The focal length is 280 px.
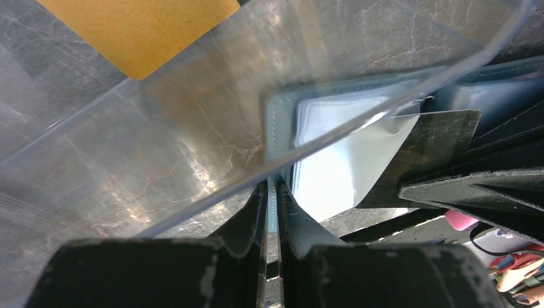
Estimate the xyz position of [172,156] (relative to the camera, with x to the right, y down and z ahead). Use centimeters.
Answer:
(-4.4, 0.1, 11.8)

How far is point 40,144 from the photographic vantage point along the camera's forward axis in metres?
0.096

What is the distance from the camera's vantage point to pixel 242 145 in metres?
0.125

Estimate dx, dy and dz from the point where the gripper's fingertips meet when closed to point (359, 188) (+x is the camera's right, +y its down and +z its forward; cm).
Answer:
(5.1, 0.2, 1.5)

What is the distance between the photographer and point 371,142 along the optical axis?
5.37 inches

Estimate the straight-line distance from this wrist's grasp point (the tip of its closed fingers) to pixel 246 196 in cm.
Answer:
1.5

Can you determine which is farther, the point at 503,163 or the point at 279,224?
the point at 503,163

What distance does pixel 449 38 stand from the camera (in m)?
0.117

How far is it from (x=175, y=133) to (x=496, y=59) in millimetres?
153

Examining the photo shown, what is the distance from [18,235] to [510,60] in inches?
9.69

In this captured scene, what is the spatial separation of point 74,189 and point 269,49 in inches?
3.86

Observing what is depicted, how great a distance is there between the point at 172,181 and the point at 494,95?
0.509 feet

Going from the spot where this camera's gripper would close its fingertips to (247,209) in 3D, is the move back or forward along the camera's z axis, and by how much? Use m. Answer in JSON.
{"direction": "back", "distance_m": 0.044}

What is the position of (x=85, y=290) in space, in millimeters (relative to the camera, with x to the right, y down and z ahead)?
(-21, 15, 30)

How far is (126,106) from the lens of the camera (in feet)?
0.314

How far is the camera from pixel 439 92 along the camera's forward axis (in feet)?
0.420

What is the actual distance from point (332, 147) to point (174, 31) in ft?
0.288

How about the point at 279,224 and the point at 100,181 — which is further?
the point at 100,181

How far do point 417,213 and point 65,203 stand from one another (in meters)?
0.259

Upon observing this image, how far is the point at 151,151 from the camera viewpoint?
11.3 cm

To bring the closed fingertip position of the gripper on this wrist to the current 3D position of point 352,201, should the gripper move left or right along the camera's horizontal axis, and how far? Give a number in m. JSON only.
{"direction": "right", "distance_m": 0.050}

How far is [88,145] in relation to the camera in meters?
0.102

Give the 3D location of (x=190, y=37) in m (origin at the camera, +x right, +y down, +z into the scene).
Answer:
(-0.023, -0.031, 0.073)

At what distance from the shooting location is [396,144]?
0.455ft

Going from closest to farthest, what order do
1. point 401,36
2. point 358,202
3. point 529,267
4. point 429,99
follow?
point 401,36
point 429,99
point 358,202
point 529,267

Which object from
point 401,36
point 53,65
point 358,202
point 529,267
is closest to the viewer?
point 53,65
